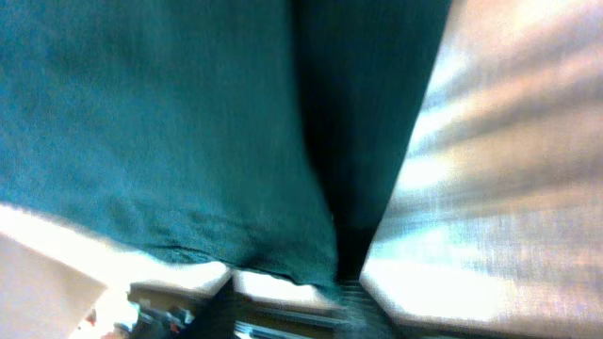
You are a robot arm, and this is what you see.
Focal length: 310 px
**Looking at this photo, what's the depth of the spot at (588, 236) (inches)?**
around 2.4in

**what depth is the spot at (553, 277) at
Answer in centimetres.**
around 7.4cm

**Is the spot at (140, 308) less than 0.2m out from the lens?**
no

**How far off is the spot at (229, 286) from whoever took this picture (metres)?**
around 0.080m

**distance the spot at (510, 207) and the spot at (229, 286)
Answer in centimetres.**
around 6.8cm

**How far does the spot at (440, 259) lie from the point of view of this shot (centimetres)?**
around 8.6cm

